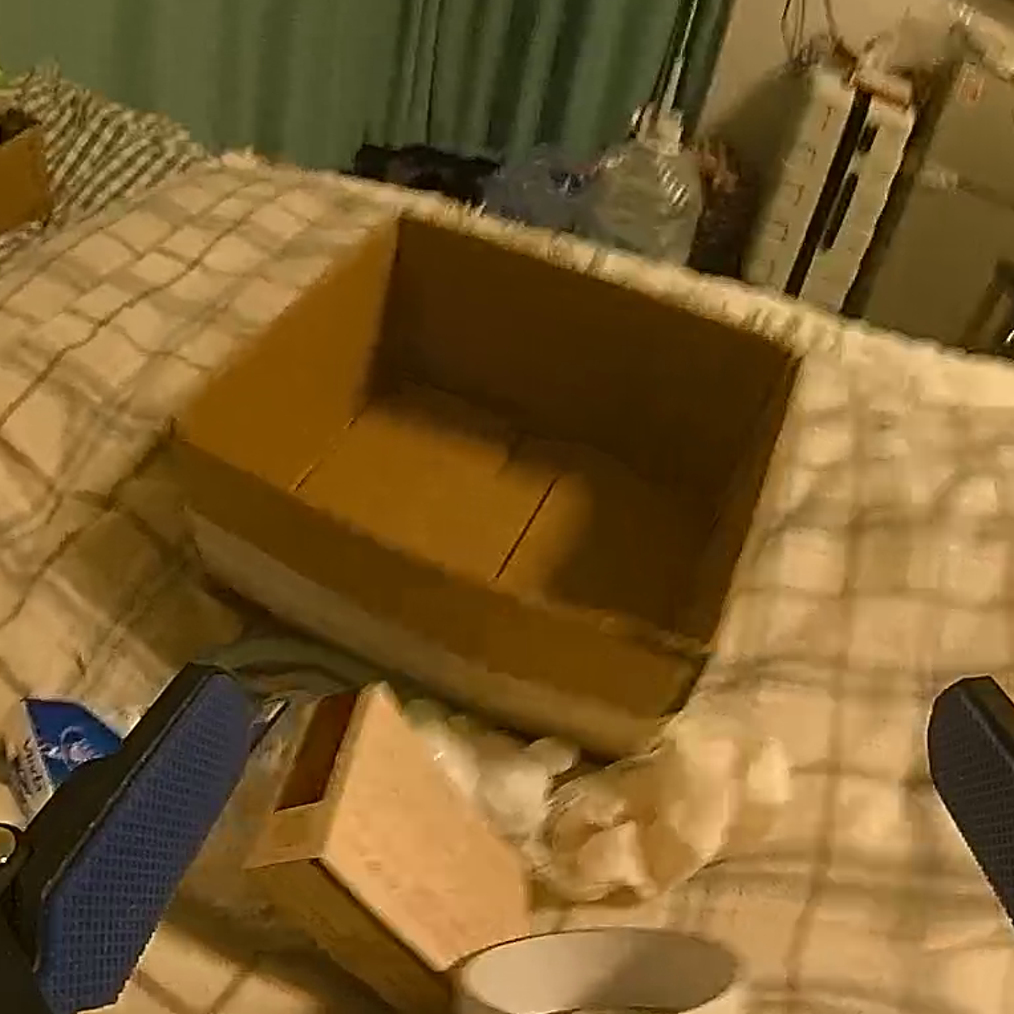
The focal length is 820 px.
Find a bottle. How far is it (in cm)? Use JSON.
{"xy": [648, 185], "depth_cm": 171.3}
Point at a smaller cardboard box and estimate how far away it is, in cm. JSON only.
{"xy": [368, 850], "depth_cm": 19.4}
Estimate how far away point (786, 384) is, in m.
0.378
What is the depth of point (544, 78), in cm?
224.9
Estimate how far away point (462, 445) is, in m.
0.446
